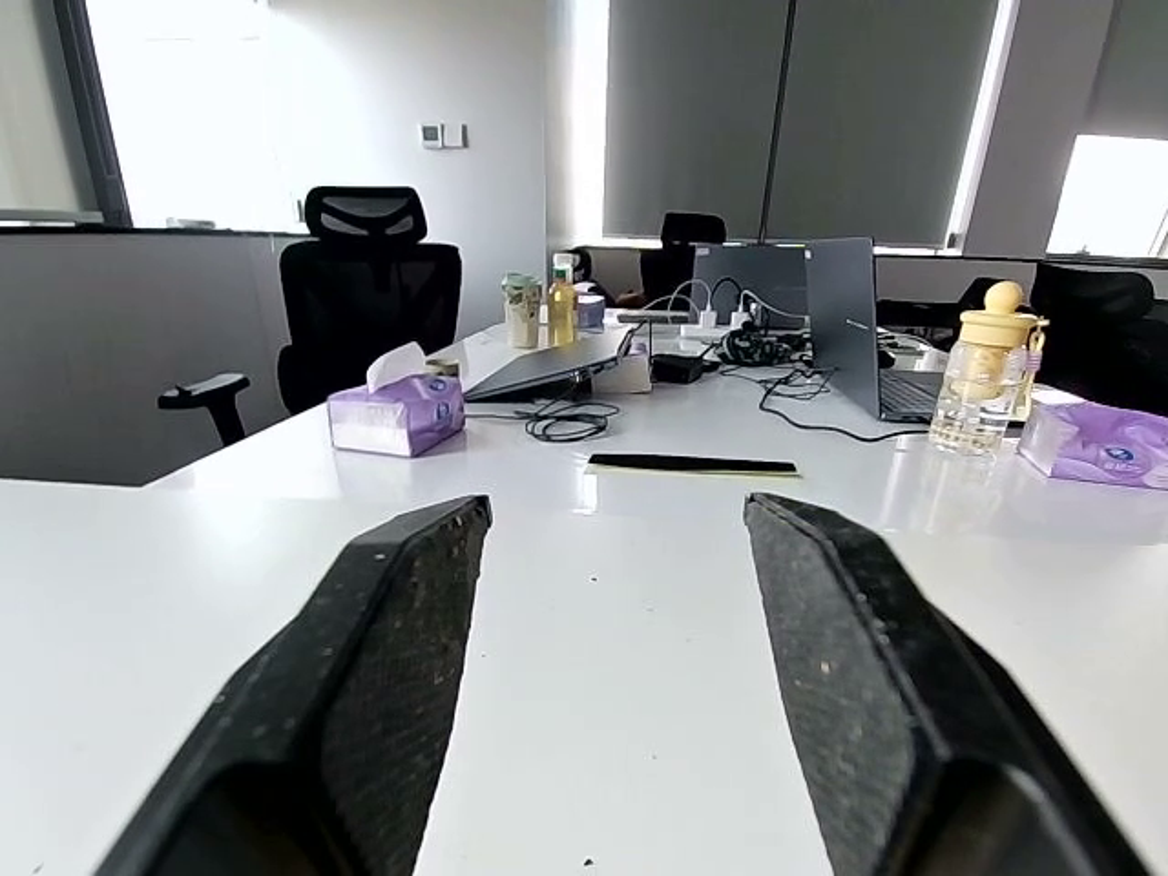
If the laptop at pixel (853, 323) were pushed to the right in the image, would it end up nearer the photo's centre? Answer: no
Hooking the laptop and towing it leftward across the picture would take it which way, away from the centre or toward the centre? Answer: toward the centre
